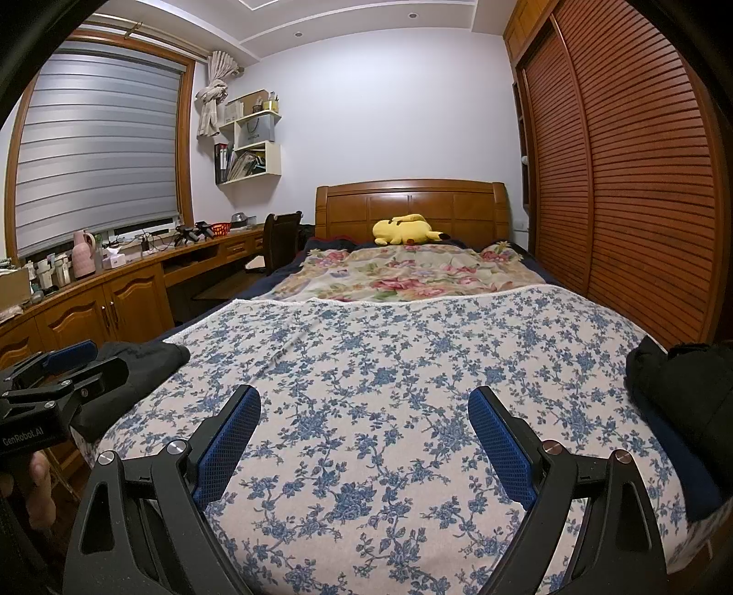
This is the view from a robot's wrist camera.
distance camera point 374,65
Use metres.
1.66 meters
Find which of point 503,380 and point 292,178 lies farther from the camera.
Point 292,178
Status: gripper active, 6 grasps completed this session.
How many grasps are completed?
The gripper has completed 6 grasps this session.
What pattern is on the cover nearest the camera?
Blue flowers and leaves on off-white
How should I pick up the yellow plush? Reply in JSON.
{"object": "yellow plush toy", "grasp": "close the jaws gently around its body", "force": "low", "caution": "avoid snagging the bedding underneath"}
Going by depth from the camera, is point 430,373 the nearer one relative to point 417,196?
Yes
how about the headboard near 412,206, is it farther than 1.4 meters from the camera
Yes
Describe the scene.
This is a bedroom with a large bed in the middle, facing a white wall. A wooden desk and cabinets crowded with small items run beneath a window with closed blinds on the left, and a slatted wooden wardrobe stands on the right. Dark fabric items lie at both sides of the bed, and gripper jaws are visible in the foreground.
